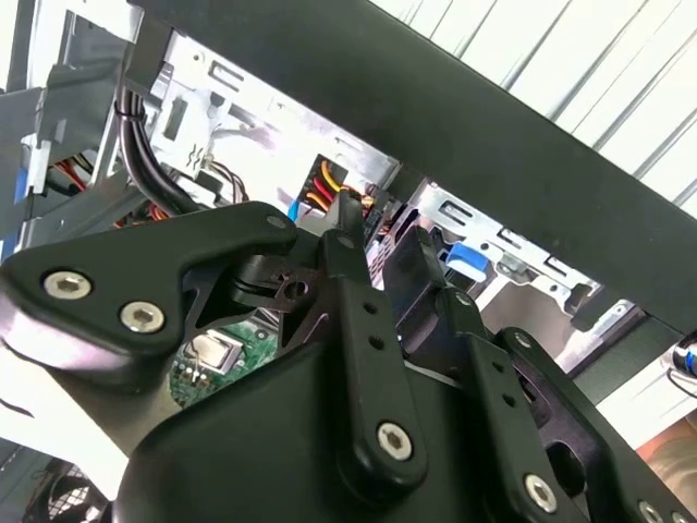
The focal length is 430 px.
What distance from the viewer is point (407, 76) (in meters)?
0.131

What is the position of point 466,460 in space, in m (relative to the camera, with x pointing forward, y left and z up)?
(0.076, -0.021, -0.036)

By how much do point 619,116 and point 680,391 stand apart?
10.84 inches

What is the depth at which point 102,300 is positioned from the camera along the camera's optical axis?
0.221ft

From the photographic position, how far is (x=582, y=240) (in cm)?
15.1

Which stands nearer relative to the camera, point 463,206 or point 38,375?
point 38,375

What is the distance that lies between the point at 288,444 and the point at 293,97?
4.31 inches

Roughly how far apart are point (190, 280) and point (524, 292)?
0.758ft

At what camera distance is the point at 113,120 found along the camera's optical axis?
0.206 metres

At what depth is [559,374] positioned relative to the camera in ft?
0.371

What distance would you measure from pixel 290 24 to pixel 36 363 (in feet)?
0.364

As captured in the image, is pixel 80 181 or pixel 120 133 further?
pixel 80 181

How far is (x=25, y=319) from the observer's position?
6.1 cm

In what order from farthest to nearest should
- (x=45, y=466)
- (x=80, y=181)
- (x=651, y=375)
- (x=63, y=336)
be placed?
(x=651, y=375), (x=45, y=466), (x=80, y=181), (x=63, y=336)

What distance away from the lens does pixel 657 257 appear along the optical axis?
0.497ft

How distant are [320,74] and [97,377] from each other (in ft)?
0.349

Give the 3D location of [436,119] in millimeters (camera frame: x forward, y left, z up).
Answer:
(137, -28, 44)

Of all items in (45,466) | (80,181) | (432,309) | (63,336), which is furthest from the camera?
(45,466)

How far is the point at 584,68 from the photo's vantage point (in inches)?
11.13

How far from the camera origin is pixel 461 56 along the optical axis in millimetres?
284

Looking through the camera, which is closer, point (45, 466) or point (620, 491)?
point (620, 491)

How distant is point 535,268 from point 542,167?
4.4cm

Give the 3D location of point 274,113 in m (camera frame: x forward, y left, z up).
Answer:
(0.144, 0.024, 0.049)
